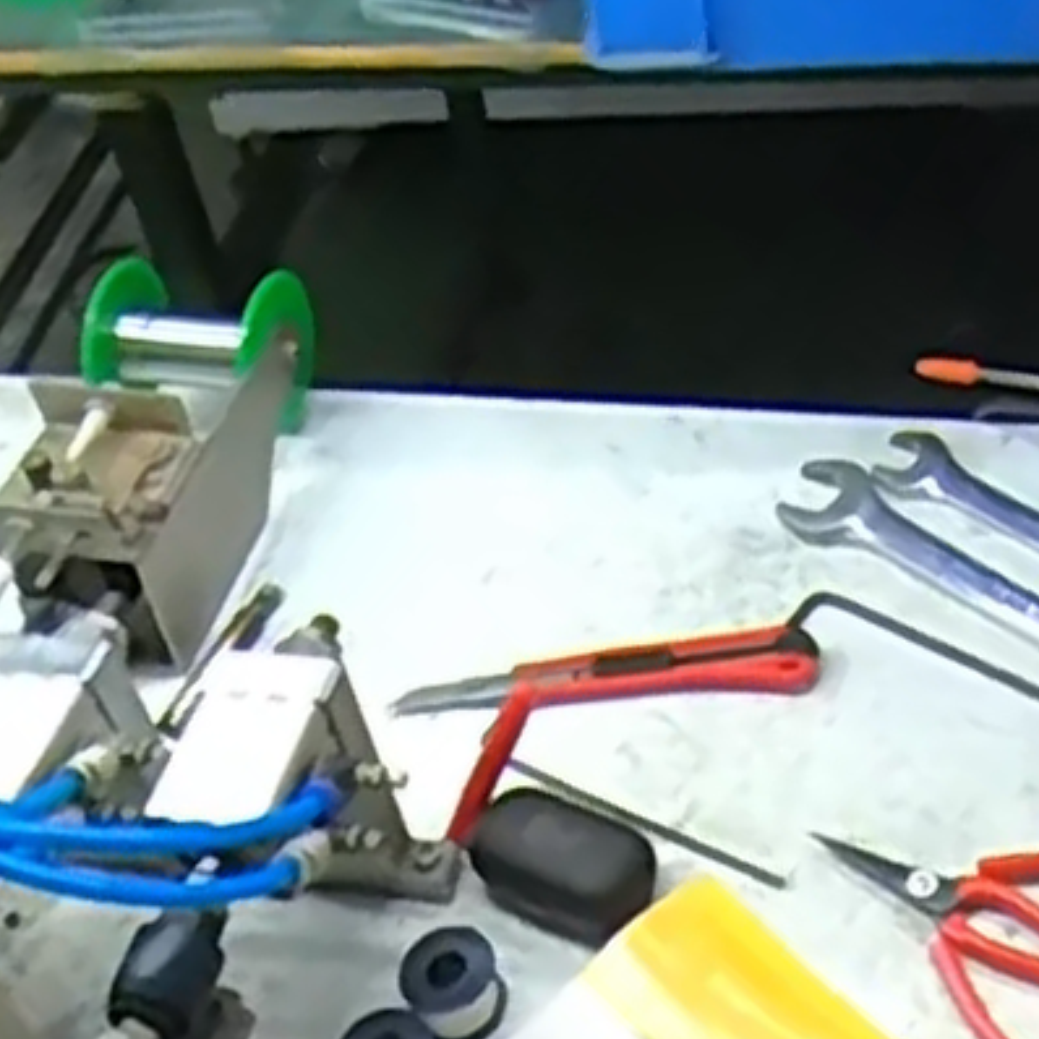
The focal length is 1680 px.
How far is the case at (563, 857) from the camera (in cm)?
56.2
